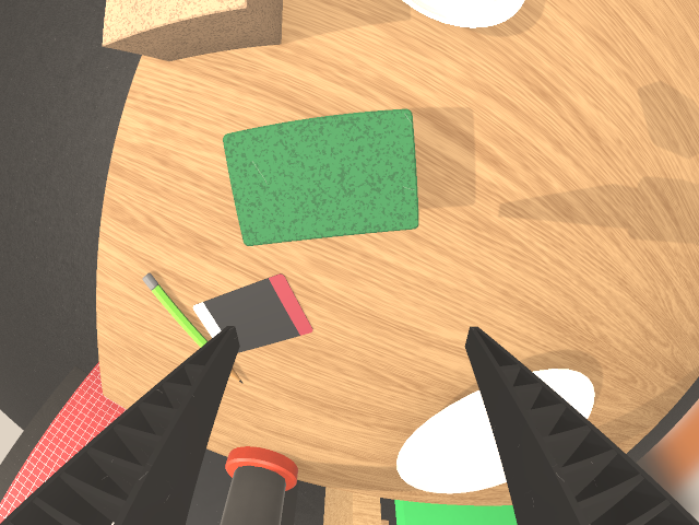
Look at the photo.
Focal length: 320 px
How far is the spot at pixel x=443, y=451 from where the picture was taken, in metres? It's 0.31 m away.
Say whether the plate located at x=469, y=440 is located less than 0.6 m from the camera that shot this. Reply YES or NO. YES.
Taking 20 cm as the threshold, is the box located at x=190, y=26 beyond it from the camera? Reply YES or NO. NO.
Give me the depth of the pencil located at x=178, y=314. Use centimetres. Depth: 23 cm.
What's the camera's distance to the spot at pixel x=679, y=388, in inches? 12 in from the camera.
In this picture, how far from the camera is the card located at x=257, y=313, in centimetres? I'd say 23 cm.
